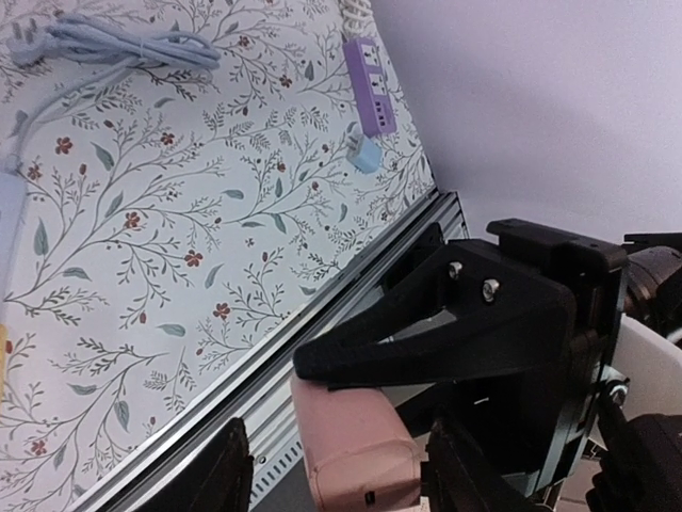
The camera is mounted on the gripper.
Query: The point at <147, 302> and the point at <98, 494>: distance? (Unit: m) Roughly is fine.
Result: Somewhere around 0.21 m.
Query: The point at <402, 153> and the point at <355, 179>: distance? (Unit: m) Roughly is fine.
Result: Somewhere around 0.14 m.
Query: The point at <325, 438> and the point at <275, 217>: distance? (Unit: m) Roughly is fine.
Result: Somewhere around 0.35 m.
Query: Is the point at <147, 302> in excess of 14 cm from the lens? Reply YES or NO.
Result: YES.
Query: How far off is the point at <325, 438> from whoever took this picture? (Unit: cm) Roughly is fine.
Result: 8 cm.
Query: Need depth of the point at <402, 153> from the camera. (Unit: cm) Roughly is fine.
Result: Looks like 60 cm.
